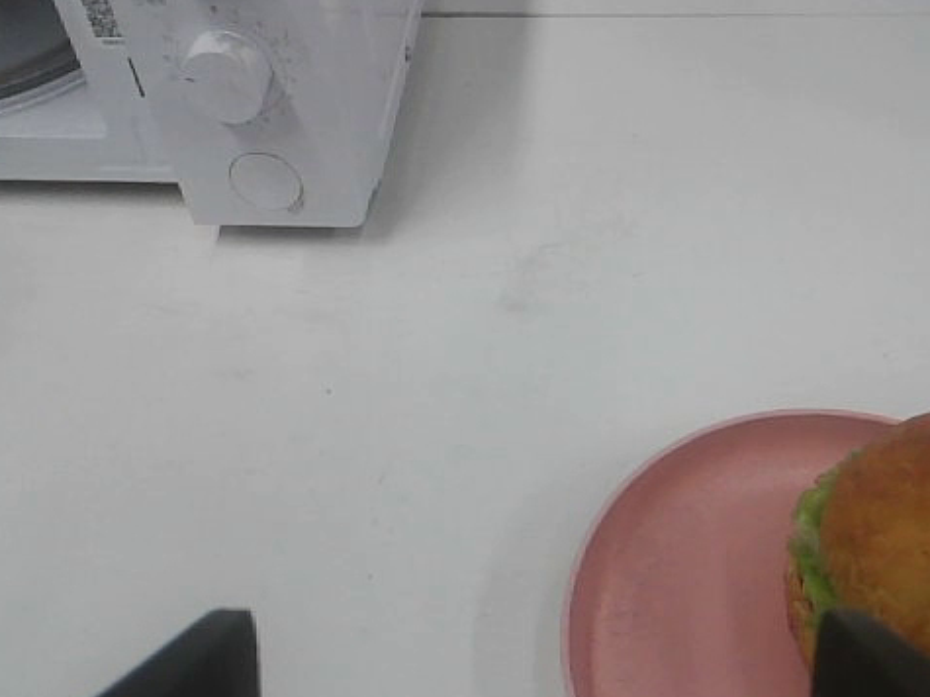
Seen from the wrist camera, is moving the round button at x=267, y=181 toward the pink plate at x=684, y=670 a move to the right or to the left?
right
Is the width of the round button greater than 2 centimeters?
yes
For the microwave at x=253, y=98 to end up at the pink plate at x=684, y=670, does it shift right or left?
right
